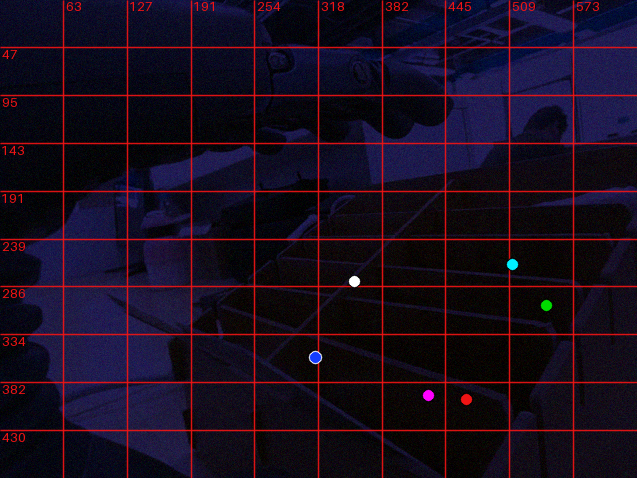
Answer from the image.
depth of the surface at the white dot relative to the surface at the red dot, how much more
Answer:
Around 7.6 cm deeper.
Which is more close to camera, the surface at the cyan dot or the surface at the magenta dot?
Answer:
The surface at the magenta dot is nearer the lens.
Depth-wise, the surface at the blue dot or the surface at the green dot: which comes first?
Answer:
The surface at the green dot is nearer the lens.
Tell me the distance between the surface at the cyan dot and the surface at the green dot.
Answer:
Roughly 3.3 cm in a straight line.
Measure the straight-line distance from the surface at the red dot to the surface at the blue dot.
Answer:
Close to 6.8 cm.
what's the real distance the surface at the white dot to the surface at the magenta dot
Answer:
Straight line: 7.3 cm.
